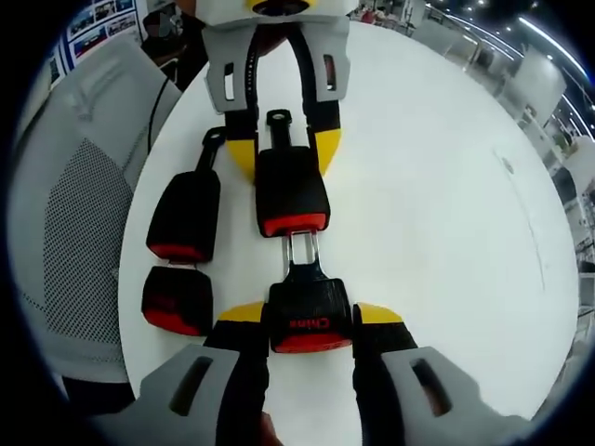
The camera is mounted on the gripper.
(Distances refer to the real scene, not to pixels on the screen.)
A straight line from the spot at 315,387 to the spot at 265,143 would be twenty-two centimetres long.
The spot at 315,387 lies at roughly ten centimetres from the camera.
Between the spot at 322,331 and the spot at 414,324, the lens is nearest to the spot at 322,331.
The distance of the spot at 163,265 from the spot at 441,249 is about twenty-five centimetres.
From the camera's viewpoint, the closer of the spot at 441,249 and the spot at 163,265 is the spot at 163,265.
